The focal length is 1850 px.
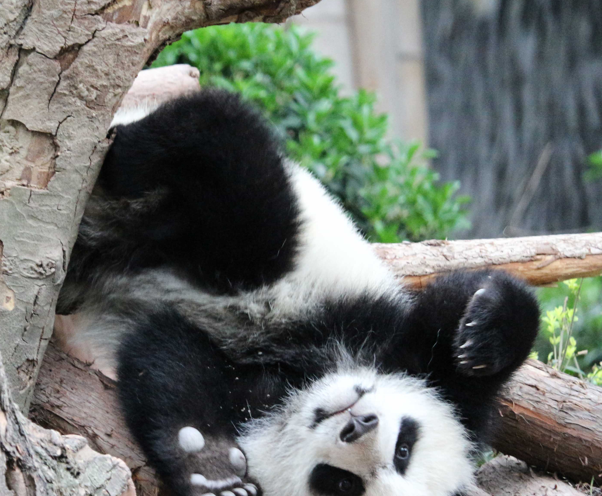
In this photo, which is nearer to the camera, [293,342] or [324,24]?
[293,342]

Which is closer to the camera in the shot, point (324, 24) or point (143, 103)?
point (143, 103)

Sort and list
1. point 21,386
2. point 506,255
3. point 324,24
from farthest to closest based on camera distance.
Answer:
point 324,24, point 506,255, point 21,386

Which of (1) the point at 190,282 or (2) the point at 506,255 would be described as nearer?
(1) the point at 190,282

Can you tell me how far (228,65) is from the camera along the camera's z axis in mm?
8511

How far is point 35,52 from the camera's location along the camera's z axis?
4089 mm

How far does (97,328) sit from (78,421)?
2.09 feet

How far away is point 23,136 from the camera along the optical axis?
165 inches

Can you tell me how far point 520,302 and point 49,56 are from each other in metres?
1.66

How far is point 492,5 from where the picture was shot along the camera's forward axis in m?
14.7

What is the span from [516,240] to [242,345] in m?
1.44

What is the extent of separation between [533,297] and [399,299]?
0.40m

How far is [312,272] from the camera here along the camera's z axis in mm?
5174

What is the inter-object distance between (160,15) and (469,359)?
1.31m

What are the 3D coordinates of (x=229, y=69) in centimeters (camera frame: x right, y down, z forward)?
(-33, -82, 853)

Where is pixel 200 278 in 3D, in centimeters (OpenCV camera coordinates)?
(-27, 8, 501)

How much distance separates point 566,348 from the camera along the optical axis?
689 centimetres

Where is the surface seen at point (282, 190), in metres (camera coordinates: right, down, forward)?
(-0.05, -0.15, 4.90)

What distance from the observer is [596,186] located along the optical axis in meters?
15.1

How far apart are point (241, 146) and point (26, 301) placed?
2.48 ft

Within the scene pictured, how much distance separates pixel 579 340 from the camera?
1007 centimetres

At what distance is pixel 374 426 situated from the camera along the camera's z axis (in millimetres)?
4633

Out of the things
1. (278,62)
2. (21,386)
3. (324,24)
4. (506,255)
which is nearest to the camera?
(21,386)
